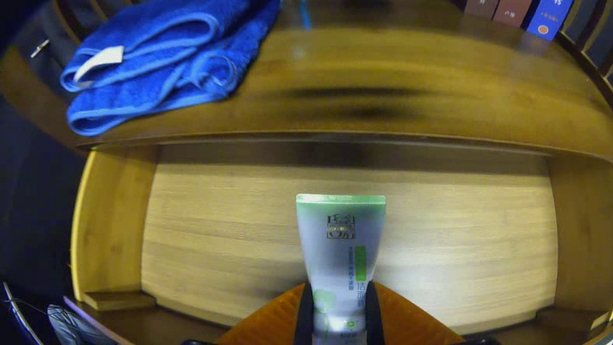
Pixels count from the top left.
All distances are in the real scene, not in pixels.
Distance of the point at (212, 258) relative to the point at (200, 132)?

Roughly 16.1 cm.

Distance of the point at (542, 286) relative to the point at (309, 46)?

Roughly 34.4 cm.

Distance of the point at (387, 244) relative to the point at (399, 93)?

Roughly 15.0 cm.

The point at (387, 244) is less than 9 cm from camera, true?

no

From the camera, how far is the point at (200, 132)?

The camera is 14.6 cm from the point at (200, 132).

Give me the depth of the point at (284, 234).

Looks like 23.4 cm.

